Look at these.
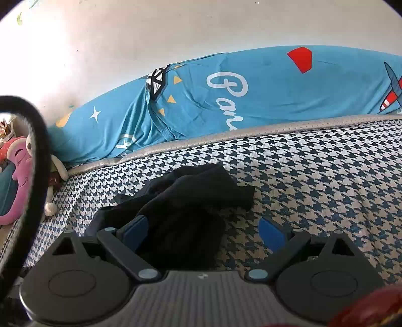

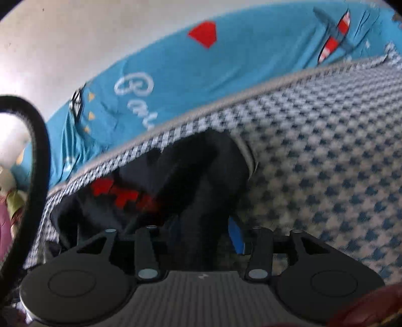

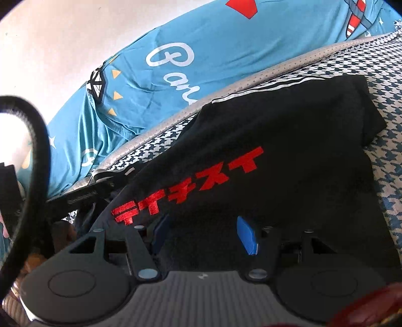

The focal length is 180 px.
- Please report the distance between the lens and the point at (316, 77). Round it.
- 23 cm
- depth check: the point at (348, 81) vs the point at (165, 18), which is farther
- the point at (165, 18)
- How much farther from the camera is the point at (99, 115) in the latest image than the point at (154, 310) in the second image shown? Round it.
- 28 cm
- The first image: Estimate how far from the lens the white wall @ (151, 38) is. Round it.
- 37 cm
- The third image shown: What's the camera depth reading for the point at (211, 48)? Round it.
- 28 cm
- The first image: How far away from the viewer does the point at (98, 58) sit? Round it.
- 40 cm
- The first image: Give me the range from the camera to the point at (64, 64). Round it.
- 40 cm
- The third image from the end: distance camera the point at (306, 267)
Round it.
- 5 cm
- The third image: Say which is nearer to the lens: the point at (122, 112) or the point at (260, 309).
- the point at (260, 309)
